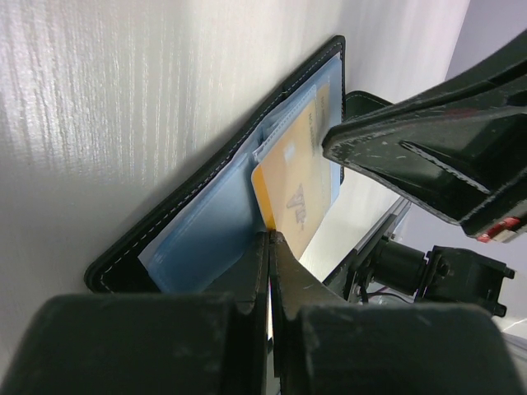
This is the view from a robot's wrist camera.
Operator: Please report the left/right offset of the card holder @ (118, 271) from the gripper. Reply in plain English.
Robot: The lateral shift required before the jaws line up with the card holder @ (118, 271) is 42 millimetres left.
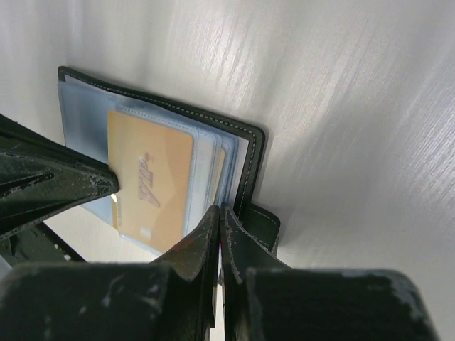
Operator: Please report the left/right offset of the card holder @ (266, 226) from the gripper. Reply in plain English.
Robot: The lateral shift required before the jaws line up with the card holder @ (266, 226) is 23 millimetres right.
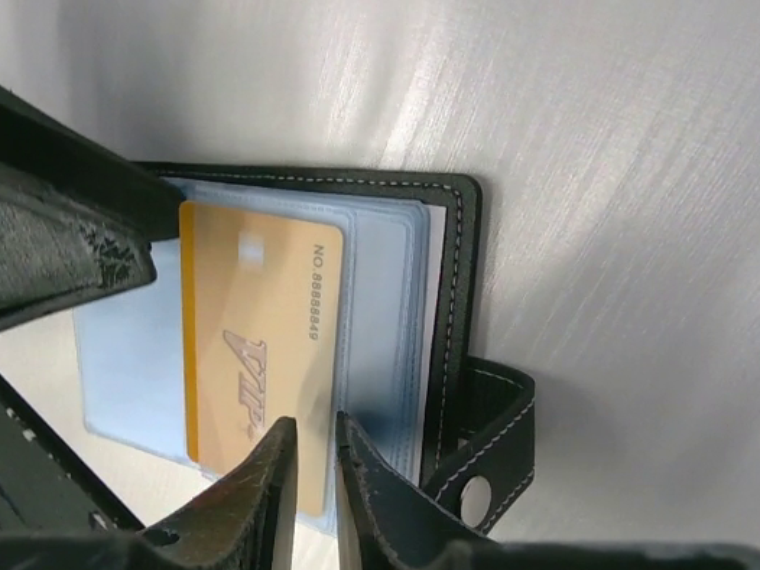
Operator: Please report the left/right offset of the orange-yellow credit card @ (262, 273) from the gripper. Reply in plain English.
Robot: The lateral shift required before the jaws line up with the orange-yellow credit card @ (262, 273) is 15 millimetres left.
